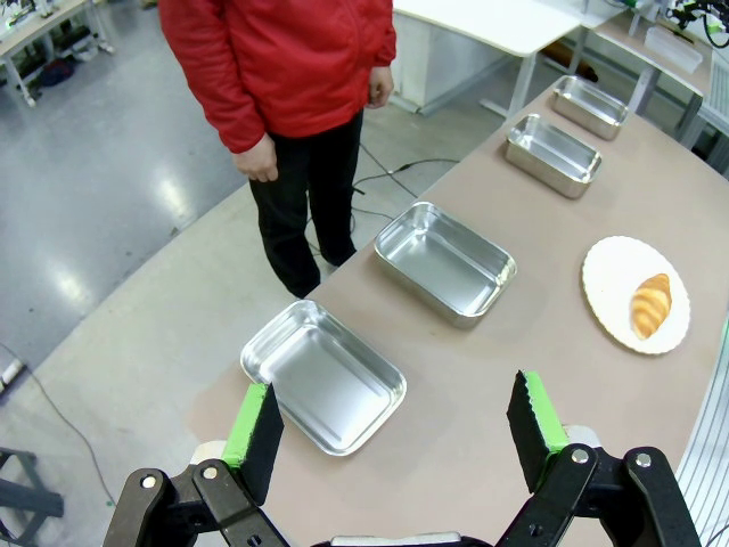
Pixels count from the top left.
- the spot at (x=681, y=90) distance from lens: 2.479 m.
- Distance (the bread seen at (x=650, y=304), the spot at (x=155, y=438)): 1.534 m.
- deeper of the spot at (x=292, y=33) and the bread seen at (x=650, y=304): The spot at (x=292, y=33).
- estimated depth of the spot at (x=381, y=429): 0.489 m.
- estimated depth of the spot at (x=398, y=443): 0.479 m.
- distance from camera to the spot at (x=687, y=431): 0.462 m.
- Distance (the spot at (x=687, y=431), the spot at (x=381, y=429)): 0.475 m.
